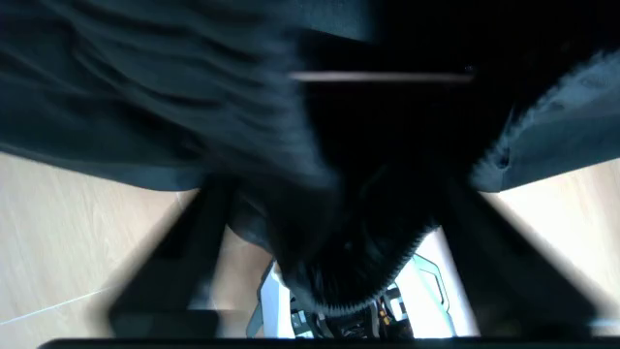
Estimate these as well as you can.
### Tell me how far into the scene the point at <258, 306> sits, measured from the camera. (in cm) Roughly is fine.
103cm.

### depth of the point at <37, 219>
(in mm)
1137mm.

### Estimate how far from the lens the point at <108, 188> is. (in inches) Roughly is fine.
45in.

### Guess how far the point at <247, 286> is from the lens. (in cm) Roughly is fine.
119cm.

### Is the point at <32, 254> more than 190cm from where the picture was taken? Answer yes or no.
No.

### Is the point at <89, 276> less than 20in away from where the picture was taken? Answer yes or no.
No.

